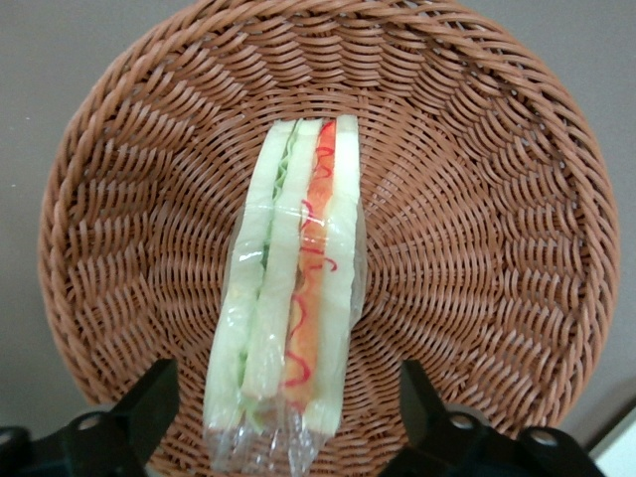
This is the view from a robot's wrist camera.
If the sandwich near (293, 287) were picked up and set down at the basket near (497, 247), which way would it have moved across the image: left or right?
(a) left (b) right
b
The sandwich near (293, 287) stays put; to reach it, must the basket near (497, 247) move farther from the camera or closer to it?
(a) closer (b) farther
a
